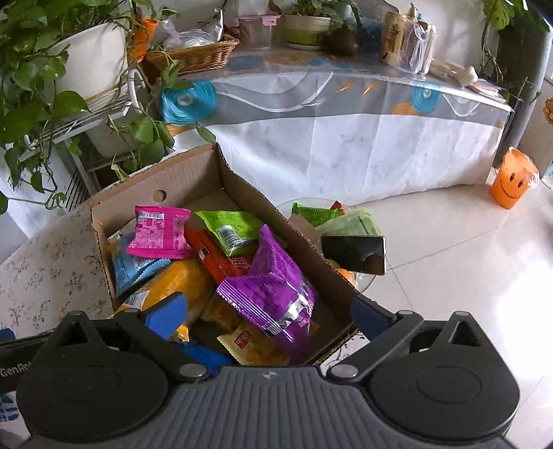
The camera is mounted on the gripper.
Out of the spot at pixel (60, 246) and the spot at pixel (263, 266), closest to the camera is the spot at pixel (263, 266).
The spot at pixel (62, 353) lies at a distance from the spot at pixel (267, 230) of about 21.8 cm.
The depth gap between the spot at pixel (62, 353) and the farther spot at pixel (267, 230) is 20.6 cm.
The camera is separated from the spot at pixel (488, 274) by 59.9 cm.
